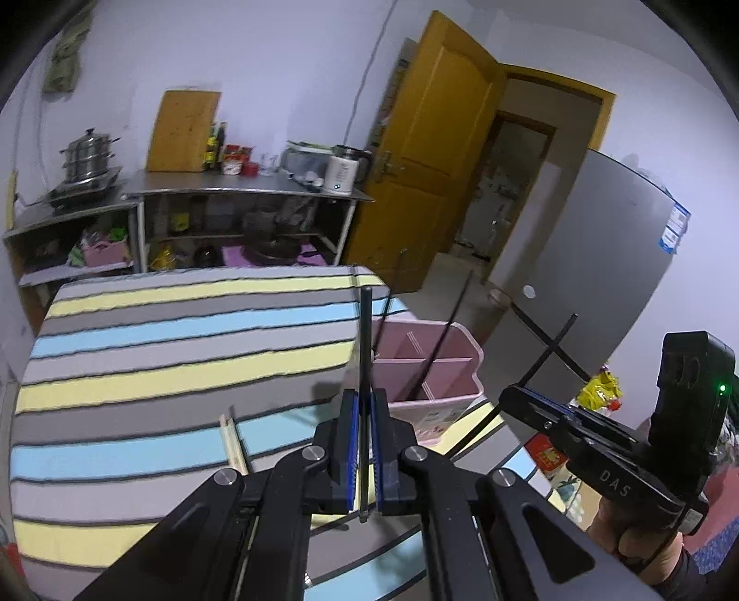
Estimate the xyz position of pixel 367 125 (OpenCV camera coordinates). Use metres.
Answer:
(0.009, -1.244, 1.492)

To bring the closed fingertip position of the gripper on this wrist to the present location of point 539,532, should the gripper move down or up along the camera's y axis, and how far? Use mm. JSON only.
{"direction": "down", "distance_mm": 17}

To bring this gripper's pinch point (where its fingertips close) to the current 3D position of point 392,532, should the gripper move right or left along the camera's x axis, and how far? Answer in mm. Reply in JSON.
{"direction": "right", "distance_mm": 30}

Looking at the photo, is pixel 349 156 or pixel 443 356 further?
pixel 349 156

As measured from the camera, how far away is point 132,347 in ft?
1.039

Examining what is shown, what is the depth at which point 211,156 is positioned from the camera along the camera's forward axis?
109.8 centimetres

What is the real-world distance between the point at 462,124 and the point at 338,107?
77.4 cm

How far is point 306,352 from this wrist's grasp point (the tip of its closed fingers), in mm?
317

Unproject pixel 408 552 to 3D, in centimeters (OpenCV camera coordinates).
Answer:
(4.6, 25.1, 23.2)

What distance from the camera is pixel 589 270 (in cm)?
80.0

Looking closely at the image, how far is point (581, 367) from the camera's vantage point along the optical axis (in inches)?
33.99

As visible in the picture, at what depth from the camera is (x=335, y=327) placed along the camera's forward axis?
1.667ft

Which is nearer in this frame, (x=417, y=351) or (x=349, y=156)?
(x=417, y=351)

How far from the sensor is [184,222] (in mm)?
1165

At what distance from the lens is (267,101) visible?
3.590 ft

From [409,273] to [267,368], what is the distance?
185.3 cm

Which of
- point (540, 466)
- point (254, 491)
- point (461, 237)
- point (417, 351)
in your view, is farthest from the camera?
point (461, 237)

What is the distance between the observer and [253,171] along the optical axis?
47.95 inches

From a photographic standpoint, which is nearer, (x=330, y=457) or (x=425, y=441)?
(x=330, y=457)

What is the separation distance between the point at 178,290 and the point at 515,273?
307.8cm

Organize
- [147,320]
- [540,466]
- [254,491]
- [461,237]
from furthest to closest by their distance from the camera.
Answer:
1. [461,237]
2. [540,466]
3. [147,320]
4. [254,491]

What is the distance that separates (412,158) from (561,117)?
2.061m

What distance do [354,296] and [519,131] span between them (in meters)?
3.393

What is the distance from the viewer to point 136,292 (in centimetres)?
40.0

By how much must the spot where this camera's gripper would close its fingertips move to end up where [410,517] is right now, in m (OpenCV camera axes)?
(0.052, 0.189, 0.139)

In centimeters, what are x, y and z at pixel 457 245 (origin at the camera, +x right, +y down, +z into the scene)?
(120.8, -101.3, 353.1)

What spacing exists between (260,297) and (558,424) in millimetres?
498
